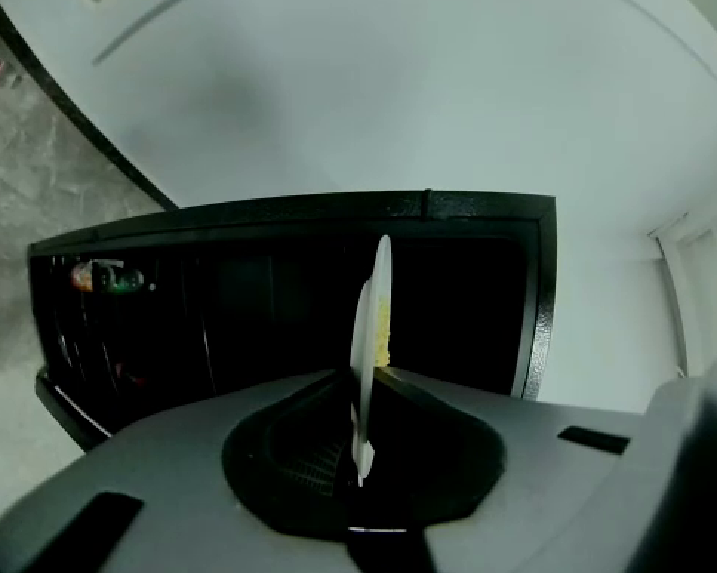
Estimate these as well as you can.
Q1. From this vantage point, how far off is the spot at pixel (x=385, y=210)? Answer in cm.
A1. 15cm or so.

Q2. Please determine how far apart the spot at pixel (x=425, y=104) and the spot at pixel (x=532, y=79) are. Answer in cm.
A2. Somewhere around 23cm.

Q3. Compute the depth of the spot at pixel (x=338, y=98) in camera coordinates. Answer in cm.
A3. Estimated at 33cm.

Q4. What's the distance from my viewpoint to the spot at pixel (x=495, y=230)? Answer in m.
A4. Around 0.15m.

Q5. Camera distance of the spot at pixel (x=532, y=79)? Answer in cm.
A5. Depth: 26cm.

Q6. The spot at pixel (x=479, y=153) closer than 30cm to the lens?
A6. no

